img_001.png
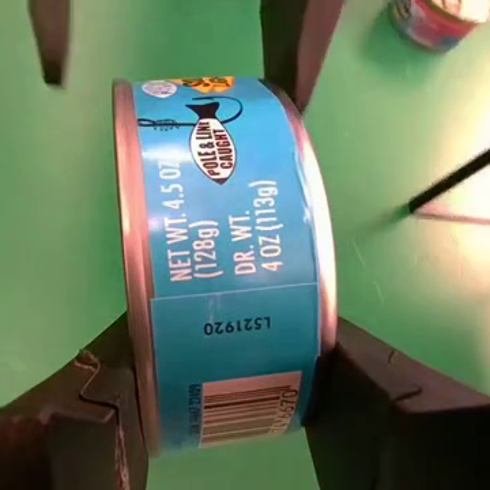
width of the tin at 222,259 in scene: 0.033 m
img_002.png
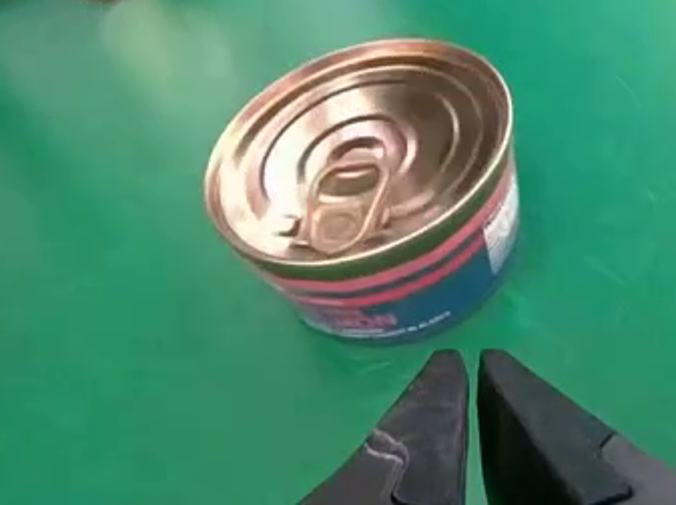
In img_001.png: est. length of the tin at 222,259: 0.068 m
